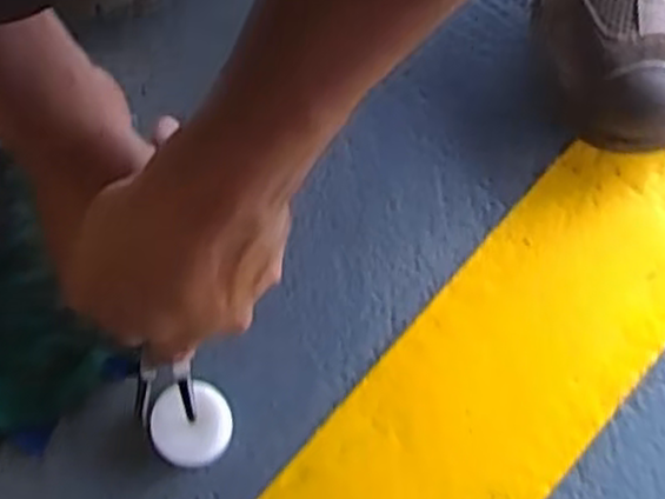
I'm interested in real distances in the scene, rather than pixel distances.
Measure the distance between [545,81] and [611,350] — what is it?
148mm

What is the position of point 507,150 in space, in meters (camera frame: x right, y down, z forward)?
(0.096, -0.055, 0.502)

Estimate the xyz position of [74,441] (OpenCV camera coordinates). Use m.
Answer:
(-0.127, 0.095, 0.437)

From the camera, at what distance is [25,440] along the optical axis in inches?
17.18

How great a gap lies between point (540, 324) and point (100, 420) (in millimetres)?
229

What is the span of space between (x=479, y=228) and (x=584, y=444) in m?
0.120

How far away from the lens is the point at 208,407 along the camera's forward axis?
0.432 m

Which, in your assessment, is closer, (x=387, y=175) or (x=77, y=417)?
(x=77, y=417)

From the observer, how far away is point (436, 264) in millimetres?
481

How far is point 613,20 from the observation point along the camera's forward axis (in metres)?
0.467

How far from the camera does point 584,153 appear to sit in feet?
1.660

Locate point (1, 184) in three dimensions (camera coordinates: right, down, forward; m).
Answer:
(-0.179, -0.035, 0.474)

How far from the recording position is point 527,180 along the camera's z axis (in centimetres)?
49.8

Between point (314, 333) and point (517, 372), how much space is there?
10.4cm

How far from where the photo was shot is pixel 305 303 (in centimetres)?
46.8

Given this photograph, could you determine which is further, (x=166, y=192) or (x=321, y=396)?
(x=321, y=396)

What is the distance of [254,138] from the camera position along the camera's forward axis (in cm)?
27.0

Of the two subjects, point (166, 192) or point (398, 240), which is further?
point (398, 240)

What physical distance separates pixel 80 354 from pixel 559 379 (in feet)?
0.793

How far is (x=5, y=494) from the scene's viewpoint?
42.8 centimetres

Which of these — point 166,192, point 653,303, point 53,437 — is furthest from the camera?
point 653,303

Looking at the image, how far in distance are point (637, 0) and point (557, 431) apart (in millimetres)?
221

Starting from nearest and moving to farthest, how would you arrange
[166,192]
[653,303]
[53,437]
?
1. [166,192]
2. [53,437]
3. [653,303]
